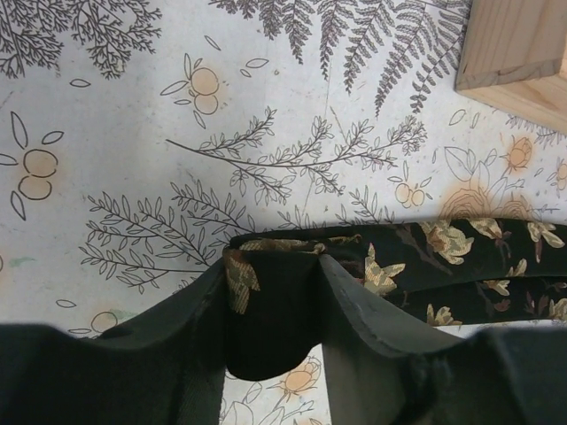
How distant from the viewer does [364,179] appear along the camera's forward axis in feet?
0.573

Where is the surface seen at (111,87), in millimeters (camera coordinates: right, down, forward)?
(-57, -41, 125)

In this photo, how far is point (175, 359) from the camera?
0.198ft

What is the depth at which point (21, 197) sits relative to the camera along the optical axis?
4.68 inches

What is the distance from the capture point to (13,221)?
0.119 meters

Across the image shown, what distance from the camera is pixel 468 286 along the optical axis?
0.666ft

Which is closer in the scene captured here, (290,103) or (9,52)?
(9,52)

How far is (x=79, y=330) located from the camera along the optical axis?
132 millimetres

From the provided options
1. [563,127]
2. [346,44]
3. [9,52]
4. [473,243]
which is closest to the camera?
[9,52]

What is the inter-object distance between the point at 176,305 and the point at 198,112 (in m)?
0.075

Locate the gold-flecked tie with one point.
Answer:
[475,258]

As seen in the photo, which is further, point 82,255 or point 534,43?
point 534,43

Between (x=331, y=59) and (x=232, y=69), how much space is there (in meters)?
0.044

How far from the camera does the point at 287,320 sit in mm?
124

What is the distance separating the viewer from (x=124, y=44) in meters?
0.125

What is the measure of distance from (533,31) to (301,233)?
12.5 centimetres

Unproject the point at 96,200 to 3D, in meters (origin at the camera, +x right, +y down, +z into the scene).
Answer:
(-0.063, -0.004, 0.128)

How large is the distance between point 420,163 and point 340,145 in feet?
0.155
